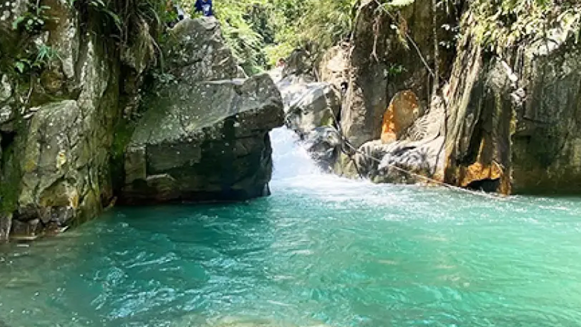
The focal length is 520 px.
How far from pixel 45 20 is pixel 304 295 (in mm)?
5431

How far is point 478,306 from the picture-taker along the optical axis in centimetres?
451

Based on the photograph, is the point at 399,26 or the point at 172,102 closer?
the point at 172,102

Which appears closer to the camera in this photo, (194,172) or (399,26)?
(194,172)

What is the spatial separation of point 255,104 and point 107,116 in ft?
8.24

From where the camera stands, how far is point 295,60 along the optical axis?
20.4 metres

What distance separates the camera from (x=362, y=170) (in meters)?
13.8

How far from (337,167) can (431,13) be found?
4786 mm

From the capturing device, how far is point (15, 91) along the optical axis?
6.95 meters

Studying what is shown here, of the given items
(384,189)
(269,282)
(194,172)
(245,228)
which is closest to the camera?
(269,282)

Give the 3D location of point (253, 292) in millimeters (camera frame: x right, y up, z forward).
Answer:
(-348, -1228, 4919)

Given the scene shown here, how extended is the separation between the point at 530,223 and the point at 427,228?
1.66 meters

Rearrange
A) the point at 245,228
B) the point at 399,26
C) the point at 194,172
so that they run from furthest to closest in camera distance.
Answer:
the point at 399,26
the point at 194,172
the point at 245,228

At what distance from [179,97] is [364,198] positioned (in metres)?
4.09

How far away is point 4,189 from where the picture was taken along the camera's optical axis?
257 inches

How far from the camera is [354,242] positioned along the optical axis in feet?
22.5

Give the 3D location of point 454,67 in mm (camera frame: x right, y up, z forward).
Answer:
(4156, 2426, 13207)

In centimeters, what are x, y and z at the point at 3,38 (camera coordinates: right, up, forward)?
(-384, 166, 705)

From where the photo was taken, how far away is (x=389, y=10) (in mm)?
14097

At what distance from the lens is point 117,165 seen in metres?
9.01

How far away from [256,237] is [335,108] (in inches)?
410

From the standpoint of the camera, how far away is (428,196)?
1046cm

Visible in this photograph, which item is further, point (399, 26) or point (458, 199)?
point (399, 26)
